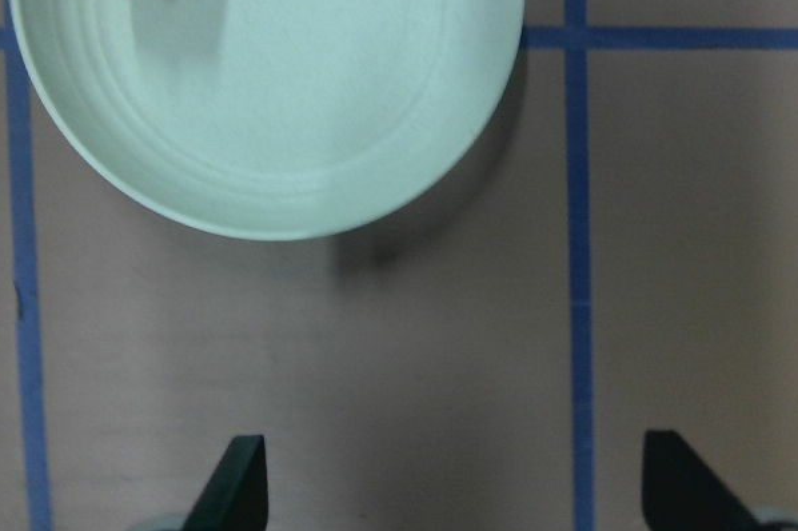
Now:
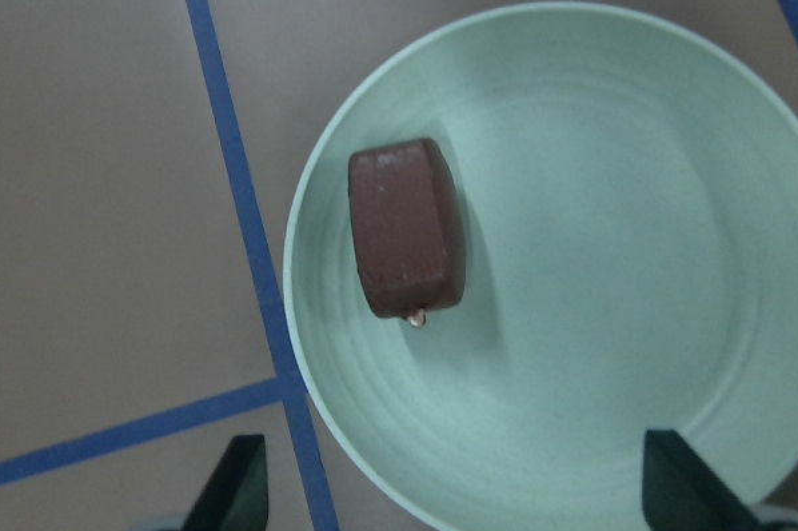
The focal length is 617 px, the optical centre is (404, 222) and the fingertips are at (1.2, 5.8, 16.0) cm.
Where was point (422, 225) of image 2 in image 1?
out of view
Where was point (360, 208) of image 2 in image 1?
out of view
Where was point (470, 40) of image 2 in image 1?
out of view
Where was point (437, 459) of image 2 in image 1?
[129, 132]
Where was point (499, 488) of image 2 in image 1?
[178, 170]
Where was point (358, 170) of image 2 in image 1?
out of view
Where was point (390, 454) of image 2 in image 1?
[84, 112]
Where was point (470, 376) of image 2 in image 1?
[184, 75]
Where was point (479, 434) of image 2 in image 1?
[177, 125]
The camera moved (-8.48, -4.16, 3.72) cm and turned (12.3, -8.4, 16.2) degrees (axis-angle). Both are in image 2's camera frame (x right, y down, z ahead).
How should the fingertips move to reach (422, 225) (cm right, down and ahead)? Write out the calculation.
Same point in image 1: out of view, so can't triangulate
Depth: about 20.9 cm
Right of the camera = (x - centre x) * depth / focal length = (422 - 404) * 20.9 / 617 = 0.6 cm
Down from the camera = (y - centre y) * depth / focal length = (225 - 222) * 20.9 / 617 = 0.1 cm
Offset = (right, down, depth) - fingertips = (0.6, 0.1, 20.9) - (1.2, 5.8, 16.0) = (-0.6, -5.7, 4.9) cm
Between the fingers? no
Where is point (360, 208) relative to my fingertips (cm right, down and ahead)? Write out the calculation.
Same point in image 1: out of view, so can't triangulate
Depth: about 21.3 cm
Right of the camera = (x - centre x) * depth / focal length = (360 - 404) * 21.3 / 617 = -1.5 cm
Down from the camera = (y - centre y) * depth / focal length = (208 - 222) * 21.3 / 617 = -0.5 cm
Offset = (right, down, depth) - fingertips = (-1.5, -0.5, 21.3) - (1.2, 5.8, 16.0) = (-2.7, -6.3, 5.3) cm
Between the fingers? no
